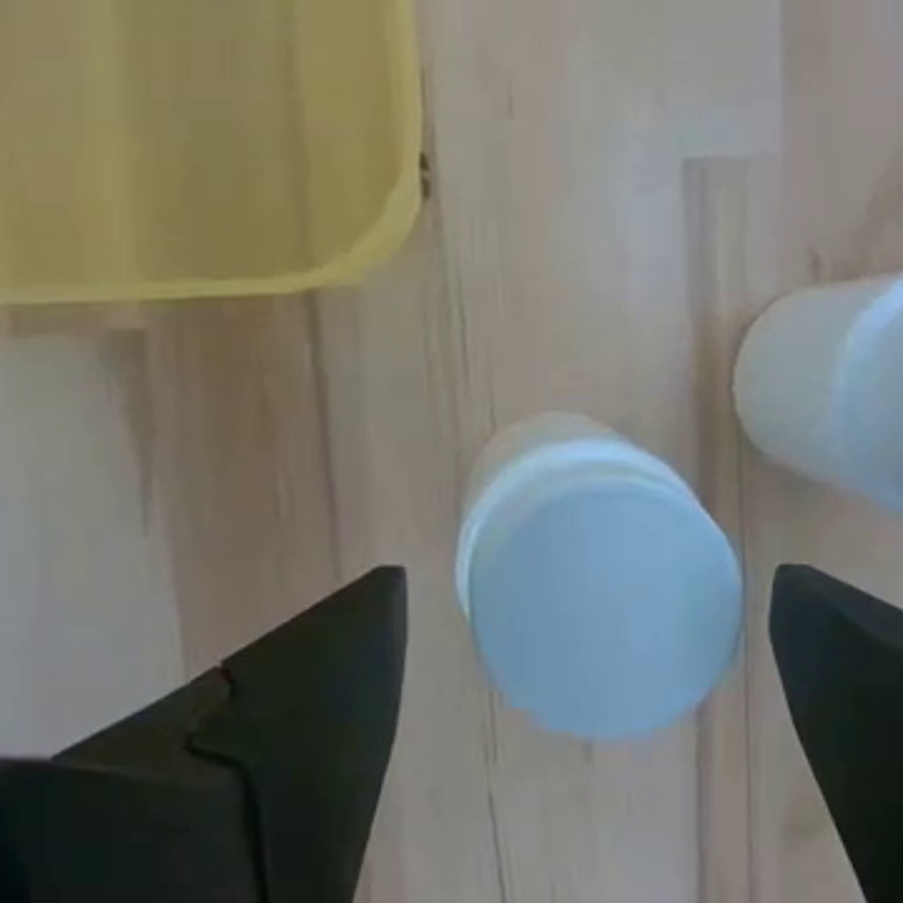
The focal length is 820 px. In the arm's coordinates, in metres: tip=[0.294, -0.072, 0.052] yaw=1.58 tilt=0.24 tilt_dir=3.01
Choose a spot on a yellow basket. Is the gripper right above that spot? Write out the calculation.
Yellow basket: at (36, 151)
Going straight down, the gripper lands at: (595, 597)
Gap right in the image: about -0.102 m
Gap up in the image: about 0.073 m
Image right, in the arm's axes = (cos(yaw), sin(yaw)) = (cos(1.58), sin(1.58)) = (-0.009, 1.000)
Image up, in the arm's axes = (-sin(yaw), cos(yaw)) = (-1.000, -0.009)
Move = gap right * image right + gap up * image up = -0.102 * (-0.009, 1.000) + 0.073 * (-1.000, -0.009) = (-0.072, -0.103) m
New position = tip + move = (0.294, -0.072) + (-0.072, -0.103) = (0.222, -0.175) m
Length of the move = sqrt((-0.072)^2 + (-0.103)^2) = 0.126 m
Lined up (within 0.02 m)? 0.126 >= 0.02, so no
